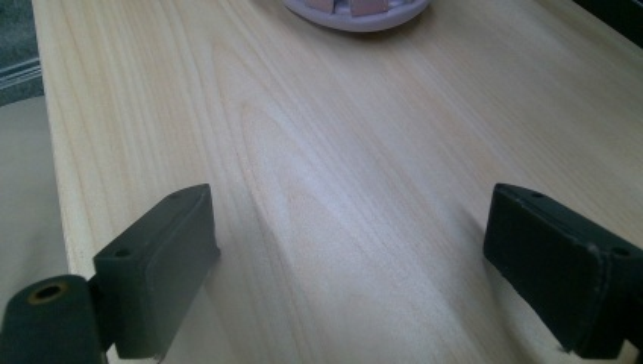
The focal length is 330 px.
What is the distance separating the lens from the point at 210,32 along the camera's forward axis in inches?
5.92

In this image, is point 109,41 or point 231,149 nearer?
point 231,149

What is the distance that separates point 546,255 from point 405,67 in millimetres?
98

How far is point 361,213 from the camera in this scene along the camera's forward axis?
107 mm

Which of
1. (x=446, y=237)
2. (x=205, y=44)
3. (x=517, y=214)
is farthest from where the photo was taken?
(x=205, y=44)

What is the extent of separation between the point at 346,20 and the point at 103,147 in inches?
4.24

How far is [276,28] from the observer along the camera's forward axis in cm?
15.1

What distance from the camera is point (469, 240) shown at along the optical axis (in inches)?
4.00

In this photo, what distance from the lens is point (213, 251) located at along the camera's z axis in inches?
3.85

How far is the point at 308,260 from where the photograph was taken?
10.0cm

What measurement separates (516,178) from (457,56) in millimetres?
60

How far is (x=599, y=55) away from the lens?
14.0 centimetres

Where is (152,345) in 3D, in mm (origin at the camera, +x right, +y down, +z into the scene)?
(-32, 31, 63)

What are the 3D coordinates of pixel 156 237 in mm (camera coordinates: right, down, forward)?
(-33, 11, 65)

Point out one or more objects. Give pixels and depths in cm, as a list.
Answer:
- purple shoe (357, 15): 13.8 cm

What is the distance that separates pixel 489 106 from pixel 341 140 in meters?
0.059

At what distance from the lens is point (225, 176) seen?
0.114 m

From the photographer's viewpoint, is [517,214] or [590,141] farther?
[590,141]
